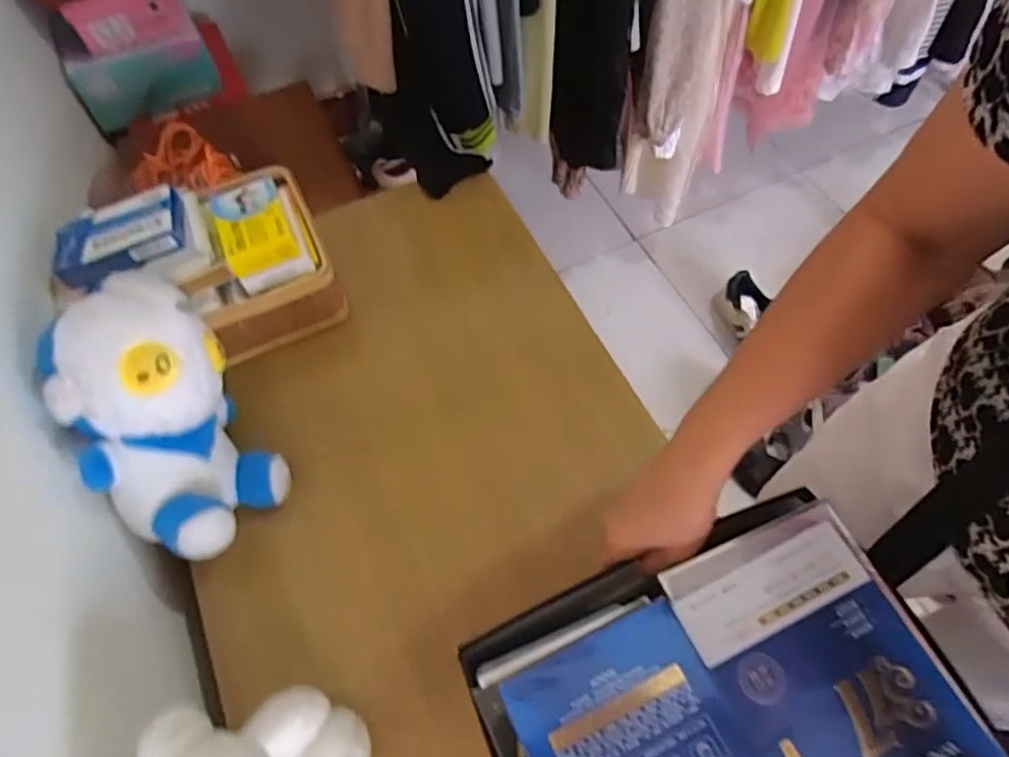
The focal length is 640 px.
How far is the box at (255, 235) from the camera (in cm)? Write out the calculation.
Opposite edges: (242, 183), (282, 284)
Real span ≈ 12.4 cm
Apparent span = √((282 − 242)² + (284 − 183)²) = 109 px
Distance = focal length × real span / apparent span = 640 × 12.4 / 109 = 72.8 cm
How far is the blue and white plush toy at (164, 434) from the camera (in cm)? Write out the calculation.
Opposite edges: (85, 294), (228, 547)
Real span ≈ 27.5 cm
Apparent span = √((228 − 85)² + (547 − 294)²) = 291 px
Distance = focal length × real span / apparent span = 640 × 27.5 / 291 = 60.5 cm
